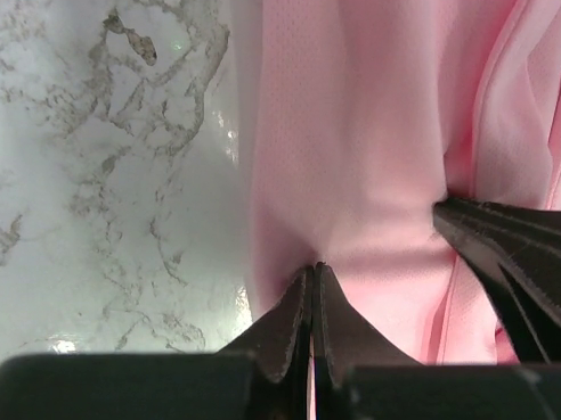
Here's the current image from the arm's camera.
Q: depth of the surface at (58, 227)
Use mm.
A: 113 mm.
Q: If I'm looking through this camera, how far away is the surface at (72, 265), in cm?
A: 11.8 cm.
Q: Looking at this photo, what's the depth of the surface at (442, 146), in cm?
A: 14.4 cm.
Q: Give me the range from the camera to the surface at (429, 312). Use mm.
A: 182 mm.
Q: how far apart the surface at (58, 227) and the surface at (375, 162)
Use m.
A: 0.089 m.
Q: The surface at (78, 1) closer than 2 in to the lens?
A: No.
